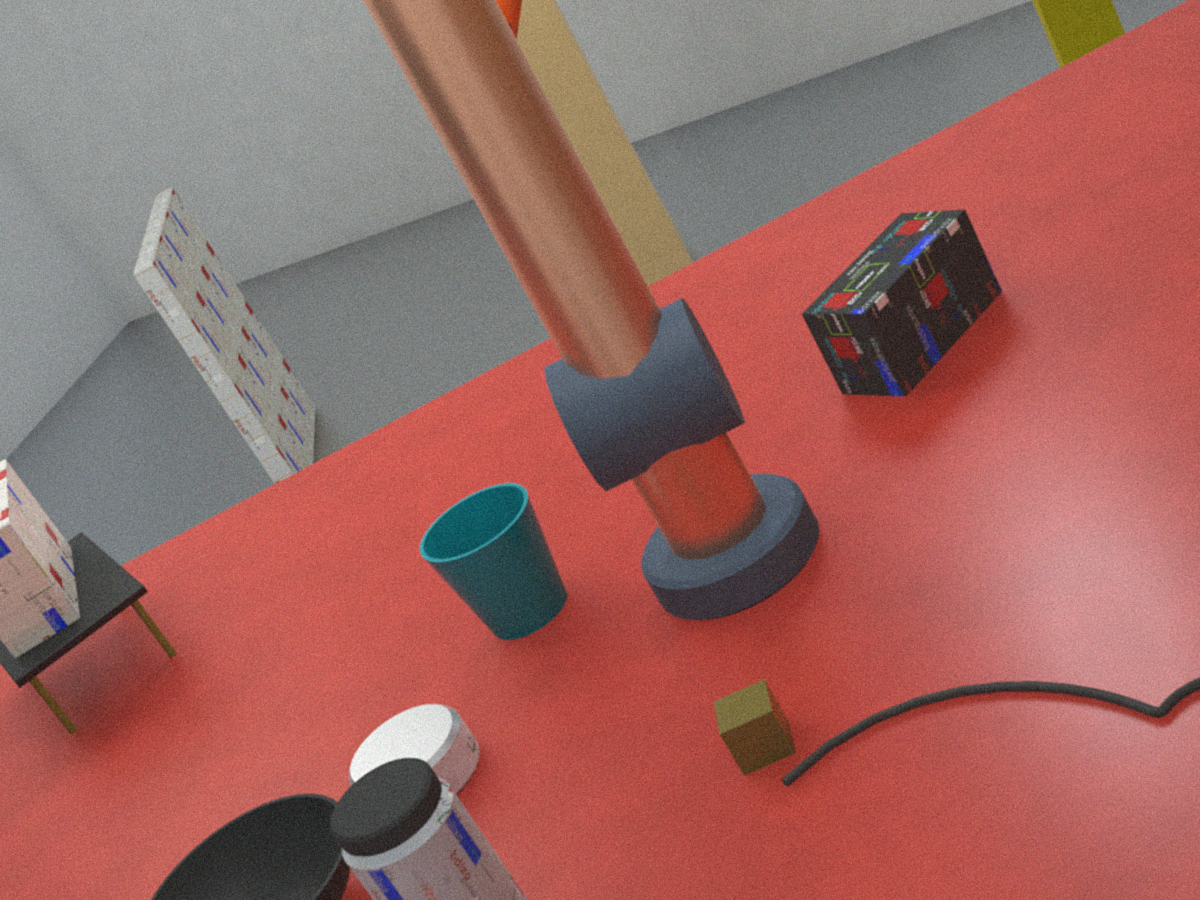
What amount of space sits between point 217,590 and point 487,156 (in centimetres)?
67.8

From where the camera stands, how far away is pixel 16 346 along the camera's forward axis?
523.2 cm

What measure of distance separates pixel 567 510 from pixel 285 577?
0.965 ft

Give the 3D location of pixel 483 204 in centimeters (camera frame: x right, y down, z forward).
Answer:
(-7.2, -15.3, 123.9)

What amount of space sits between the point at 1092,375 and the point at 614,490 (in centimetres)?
38.8

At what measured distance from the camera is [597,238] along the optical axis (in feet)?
4.075

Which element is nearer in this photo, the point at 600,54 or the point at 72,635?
the point at 72,635

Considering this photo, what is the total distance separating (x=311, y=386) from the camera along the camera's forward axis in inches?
175.78

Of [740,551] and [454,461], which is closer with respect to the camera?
[740,551]

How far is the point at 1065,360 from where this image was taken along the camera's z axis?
1385 mm

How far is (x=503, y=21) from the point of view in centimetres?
121.0

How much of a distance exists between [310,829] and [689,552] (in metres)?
0.308

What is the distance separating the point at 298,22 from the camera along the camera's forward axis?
487.6cm

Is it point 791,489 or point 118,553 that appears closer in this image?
point 791,489

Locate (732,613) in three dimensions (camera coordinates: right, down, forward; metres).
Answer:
(0.088, 0.108, 1.317)

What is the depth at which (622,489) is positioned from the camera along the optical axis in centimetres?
154.5

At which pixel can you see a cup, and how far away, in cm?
[501, 568], 139.3 cm

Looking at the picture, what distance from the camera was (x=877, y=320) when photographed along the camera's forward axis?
142.7cm
